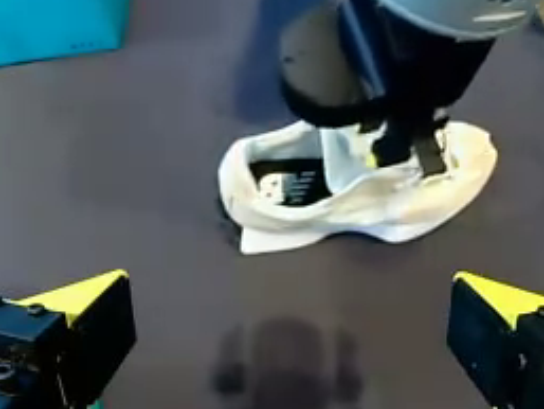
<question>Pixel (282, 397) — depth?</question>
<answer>roughly 0.397 metres</answer>
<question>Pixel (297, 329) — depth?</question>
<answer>roughly 0.422 metres</answer>
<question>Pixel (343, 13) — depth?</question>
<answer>roughly 0.240 metres</answer>
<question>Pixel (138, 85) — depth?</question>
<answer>roughly 0.538 metres</answer>
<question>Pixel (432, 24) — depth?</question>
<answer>roughly 0.165 metres</answer>
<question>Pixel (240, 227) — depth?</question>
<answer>roughly 0.464 metres</answer>
